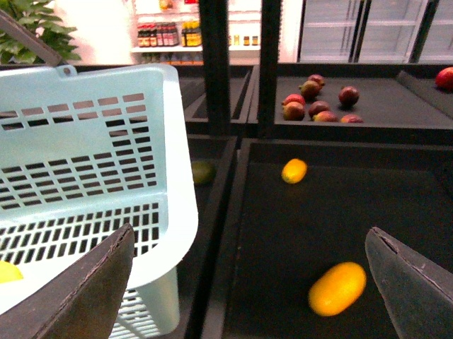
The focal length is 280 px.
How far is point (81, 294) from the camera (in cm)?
6.9
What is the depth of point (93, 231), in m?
0.400
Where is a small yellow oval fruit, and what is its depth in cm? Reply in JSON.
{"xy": [294, 169], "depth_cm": 72.8}
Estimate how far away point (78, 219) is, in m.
0.417
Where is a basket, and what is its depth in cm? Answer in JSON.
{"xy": [95, 160], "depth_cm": 39.5}
